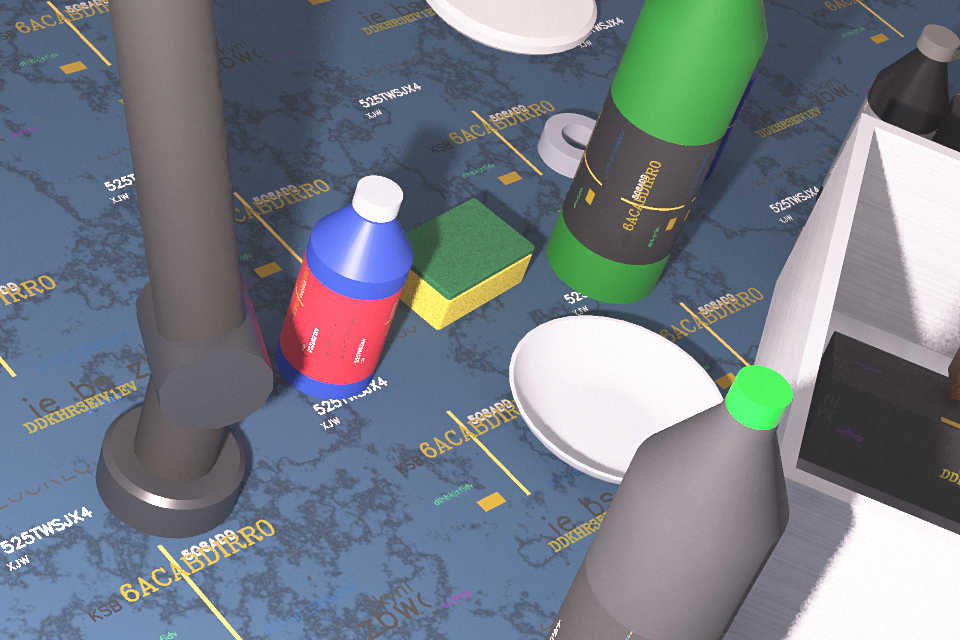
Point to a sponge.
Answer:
(462, 262)

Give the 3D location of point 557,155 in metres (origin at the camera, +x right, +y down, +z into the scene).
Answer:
(0.061, -0.129, 1.645)

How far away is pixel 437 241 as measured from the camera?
1.49m

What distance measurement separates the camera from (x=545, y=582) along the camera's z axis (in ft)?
4.39

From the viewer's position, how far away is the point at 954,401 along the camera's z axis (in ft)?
4.80

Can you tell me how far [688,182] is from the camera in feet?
4.88

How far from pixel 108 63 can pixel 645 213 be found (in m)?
0.43

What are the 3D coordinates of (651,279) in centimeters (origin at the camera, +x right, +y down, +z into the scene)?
(12.7, -3.0, 155.6)

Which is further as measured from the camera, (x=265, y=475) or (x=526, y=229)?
(x=526, y=229)

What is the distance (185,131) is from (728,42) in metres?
0.47

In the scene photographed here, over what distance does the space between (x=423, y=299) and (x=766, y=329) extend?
0.885 feet

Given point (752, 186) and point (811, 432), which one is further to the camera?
point (752, 186)

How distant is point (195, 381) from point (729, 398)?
31.8cm

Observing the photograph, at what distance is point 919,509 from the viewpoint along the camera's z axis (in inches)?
58.36

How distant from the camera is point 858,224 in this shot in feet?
5.14

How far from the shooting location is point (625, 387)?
1.49 metres

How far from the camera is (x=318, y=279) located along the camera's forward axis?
4.404ft

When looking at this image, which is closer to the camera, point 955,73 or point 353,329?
point 353,329
